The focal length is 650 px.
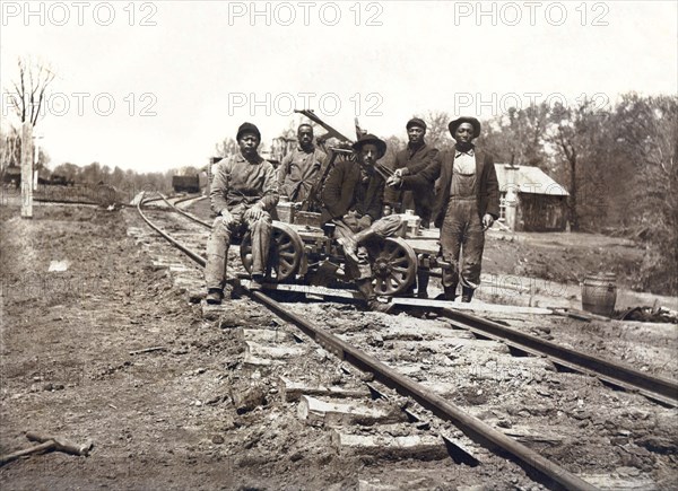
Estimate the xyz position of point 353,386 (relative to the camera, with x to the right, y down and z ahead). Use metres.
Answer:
(0.09, 0.91, 4.23)

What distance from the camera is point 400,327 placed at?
648 cm

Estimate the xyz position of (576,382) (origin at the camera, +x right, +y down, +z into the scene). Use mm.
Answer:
(1793, 1030, 4922)

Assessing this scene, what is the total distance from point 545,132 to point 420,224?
5514cm

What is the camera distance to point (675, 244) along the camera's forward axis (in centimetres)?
2177

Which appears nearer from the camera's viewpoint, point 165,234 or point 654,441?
point 654,441

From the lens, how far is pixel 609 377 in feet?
16.3

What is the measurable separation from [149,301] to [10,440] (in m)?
4.23

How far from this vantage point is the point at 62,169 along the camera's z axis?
74.3 m

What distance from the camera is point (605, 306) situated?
10.3 meters

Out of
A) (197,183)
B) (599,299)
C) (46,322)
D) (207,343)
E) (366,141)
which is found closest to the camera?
(207,343)

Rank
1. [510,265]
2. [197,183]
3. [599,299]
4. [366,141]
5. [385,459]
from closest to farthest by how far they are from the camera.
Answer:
1. [385,459]
2. [366,141]
3. [599,299]
4. [510,265]
5. [197,183]

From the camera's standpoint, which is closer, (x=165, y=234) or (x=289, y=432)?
(x=289, y=432)

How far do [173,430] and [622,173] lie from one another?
55.2 metres

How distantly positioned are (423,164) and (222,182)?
2494mm

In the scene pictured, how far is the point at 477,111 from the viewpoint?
10789mm

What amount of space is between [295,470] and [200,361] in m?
2.04

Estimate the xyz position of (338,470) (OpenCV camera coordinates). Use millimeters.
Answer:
(-3, 1071, 3111)

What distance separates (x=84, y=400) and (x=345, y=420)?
5.72 ft

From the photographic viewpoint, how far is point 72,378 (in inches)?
181

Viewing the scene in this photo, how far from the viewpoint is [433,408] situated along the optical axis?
3.79 metres

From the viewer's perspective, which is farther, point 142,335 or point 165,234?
point 165,234

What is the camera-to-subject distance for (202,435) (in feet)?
11.8
